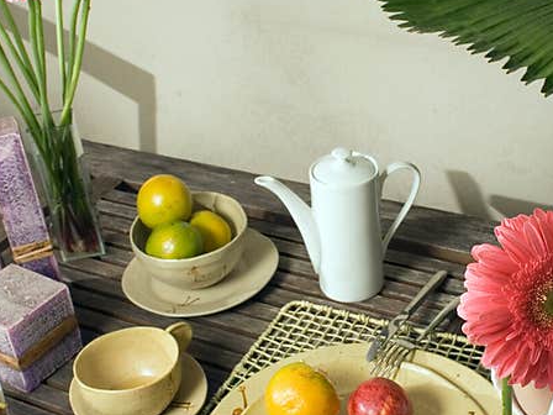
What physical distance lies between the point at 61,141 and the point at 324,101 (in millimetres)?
637

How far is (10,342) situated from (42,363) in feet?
0.21

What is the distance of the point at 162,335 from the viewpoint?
111 centimetres

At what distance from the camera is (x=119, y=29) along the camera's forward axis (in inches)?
75.8

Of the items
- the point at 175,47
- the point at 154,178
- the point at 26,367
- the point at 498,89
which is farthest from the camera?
the point at 175,47

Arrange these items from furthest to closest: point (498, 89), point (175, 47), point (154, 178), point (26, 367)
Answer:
point (175, 47) > point (498, 89) > point (154, 178) > point (26, 367)

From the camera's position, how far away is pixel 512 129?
1616mm

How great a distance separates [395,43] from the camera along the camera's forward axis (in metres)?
1.64

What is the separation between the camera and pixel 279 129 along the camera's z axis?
1.86m

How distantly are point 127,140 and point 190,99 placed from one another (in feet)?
0.74

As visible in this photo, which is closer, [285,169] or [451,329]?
[451,329]

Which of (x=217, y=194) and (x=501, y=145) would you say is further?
(x=501, y=145)

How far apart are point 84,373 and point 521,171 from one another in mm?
925

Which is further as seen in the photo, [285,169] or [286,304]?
[285,169]

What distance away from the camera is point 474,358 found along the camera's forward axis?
1.10m

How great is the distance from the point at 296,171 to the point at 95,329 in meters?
0.76

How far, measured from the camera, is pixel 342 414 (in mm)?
1026

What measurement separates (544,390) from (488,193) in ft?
2.59

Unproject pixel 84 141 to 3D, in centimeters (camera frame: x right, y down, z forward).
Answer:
(-37, -13, 181)

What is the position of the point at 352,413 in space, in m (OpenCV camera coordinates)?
(0.08, 0.23, 0.99)

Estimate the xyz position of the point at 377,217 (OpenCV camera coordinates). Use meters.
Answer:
(0.14, 0.01, 1.21)

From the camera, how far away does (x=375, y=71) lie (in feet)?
5.54

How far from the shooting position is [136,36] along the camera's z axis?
1.91 meters
